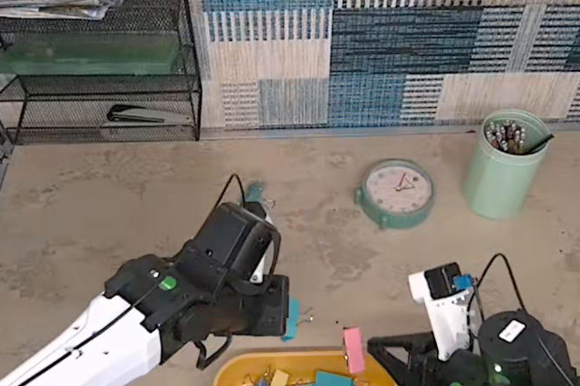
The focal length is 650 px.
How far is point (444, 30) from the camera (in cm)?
110.7
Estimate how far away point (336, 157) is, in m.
1.190
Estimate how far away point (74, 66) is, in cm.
95.9
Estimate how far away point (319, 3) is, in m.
1.062
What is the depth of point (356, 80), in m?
1.188
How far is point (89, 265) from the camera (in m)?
1.056
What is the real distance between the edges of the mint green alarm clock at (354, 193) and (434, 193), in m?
0.136
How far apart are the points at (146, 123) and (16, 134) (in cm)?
22.7
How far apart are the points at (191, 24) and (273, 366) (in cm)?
55.5
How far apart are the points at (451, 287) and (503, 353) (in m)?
0.104
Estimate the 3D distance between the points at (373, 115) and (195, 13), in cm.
39.8
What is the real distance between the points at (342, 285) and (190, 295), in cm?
51.6
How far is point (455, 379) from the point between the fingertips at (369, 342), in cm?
12.4
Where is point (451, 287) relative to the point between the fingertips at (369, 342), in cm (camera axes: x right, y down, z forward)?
6.9, -7.7, -9.2
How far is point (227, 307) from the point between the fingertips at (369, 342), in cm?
20.0
